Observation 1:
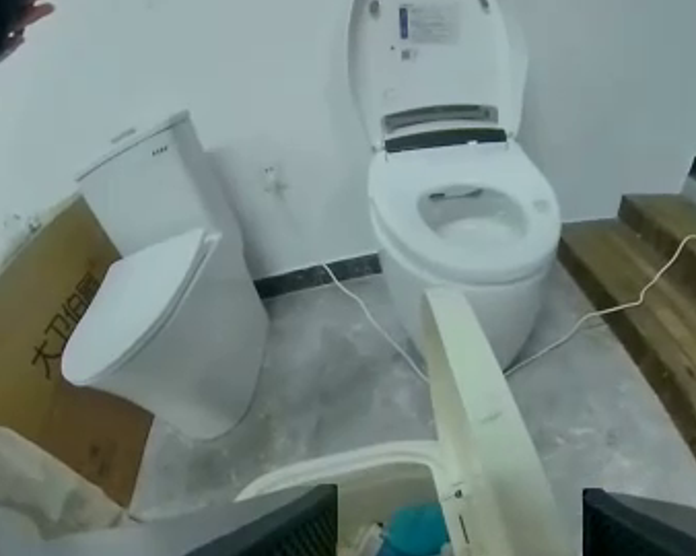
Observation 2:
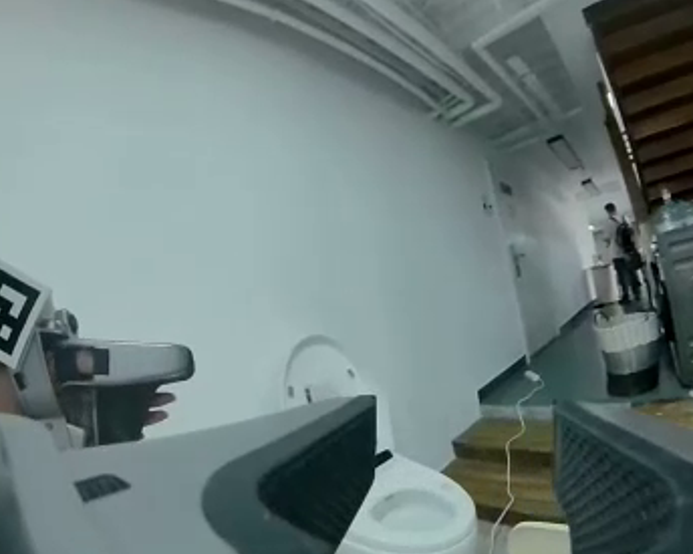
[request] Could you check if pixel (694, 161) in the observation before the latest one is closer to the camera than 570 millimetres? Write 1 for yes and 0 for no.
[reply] 0
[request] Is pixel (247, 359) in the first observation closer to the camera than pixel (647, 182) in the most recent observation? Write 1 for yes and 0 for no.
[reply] 1
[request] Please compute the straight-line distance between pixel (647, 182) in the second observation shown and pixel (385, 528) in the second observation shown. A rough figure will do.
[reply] 3248 millimetres
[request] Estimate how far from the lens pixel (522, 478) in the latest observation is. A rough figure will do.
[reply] 1144 millimetres
